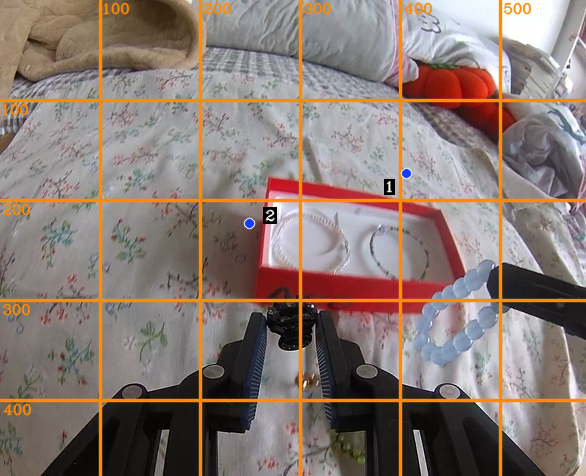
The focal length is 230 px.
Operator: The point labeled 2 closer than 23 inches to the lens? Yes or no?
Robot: yes
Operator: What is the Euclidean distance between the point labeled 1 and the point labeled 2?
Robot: 12 inches
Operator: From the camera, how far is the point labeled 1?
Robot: 17 inches
